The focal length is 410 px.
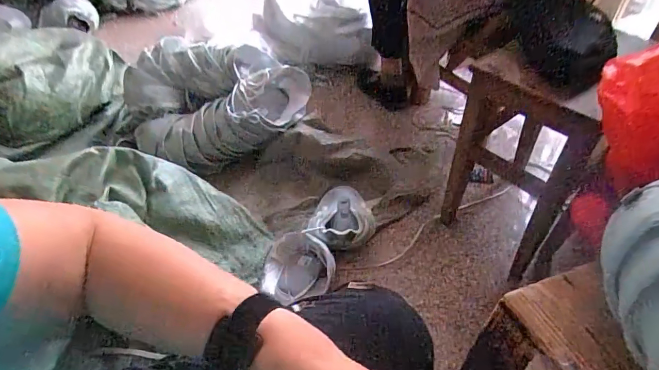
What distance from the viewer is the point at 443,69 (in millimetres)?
1223

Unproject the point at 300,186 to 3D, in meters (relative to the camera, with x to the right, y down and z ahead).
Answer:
(-0.081, 0.005, 1.170)

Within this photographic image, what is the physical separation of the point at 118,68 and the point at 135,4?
747 mm

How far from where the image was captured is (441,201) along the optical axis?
1.050 m

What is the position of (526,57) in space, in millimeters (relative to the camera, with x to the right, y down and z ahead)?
(543, -351, 1139)

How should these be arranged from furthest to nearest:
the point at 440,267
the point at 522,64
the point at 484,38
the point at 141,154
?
the point at 522,64
the point at 484,38
the point at 440,267
the point at 141,154

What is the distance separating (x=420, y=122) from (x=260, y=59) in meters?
0.561

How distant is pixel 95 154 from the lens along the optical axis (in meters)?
0.798

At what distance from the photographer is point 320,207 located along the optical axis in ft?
3.371

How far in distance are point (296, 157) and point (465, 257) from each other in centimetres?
50.2

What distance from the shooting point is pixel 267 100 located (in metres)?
1.130

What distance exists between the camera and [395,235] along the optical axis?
0.997 m

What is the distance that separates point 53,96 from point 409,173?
0.960 meters

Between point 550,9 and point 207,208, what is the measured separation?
3.020 ft

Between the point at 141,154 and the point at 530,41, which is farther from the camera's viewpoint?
the point at 530,41

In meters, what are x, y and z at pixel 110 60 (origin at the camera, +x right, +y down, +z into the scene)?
(-0.667, -0.381, 1.257)

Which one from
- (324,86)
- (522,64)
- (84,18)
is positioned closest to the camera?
(522,64)

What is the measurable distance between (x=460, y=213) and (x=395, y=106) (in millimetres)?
503

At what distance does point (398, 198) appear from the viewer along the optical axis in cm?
106.6

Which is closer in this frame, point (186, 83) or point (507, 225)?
point (507, 225)

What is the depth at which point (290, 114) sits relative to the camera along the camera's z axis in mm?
1168

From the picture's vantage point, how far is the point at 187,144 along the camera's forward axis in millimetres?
1129

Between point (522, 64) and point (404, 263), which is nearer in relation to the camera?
point (404, 263)
